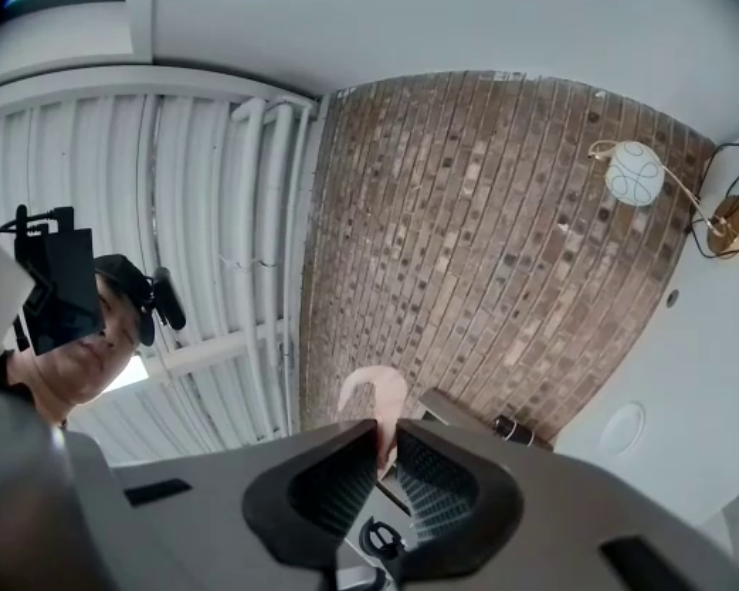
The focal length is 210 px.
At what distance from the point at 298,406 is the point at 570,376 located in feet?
8.192

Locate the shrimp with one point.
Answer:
[387, 393]

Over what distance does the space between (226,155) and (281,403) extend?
214.3 cm

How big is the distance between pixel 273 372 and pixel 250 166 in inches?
61.83

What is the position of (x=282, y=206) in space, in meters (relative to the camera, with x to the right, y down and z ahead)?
(-0.558, -0.581, 1.312)

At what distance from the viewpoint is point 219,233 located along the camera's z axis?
1378mm

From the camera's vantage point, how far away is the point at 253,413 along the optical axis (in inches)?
86.96

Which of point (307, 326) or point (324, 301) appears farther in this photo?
point (307, 326)

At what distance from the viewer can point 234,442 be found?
7.097 feet

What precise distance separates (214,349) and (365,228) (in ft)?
4.882

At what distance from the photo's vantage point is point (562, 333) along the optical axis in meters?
0.548

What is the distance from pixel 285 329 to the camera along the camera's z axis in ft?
5.486

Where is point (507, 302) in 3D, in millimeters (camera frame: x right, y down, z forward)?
(485, 17, 673)

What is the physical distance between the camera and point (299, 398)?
85.70 inches

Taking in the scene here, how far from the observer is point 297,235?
1476 mm

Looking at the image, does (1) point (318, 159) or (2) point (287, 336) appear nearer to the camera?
(1) point (318, 159)

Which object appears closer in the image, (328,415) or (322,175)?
(322,175)

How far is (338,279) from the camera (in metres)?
1.312
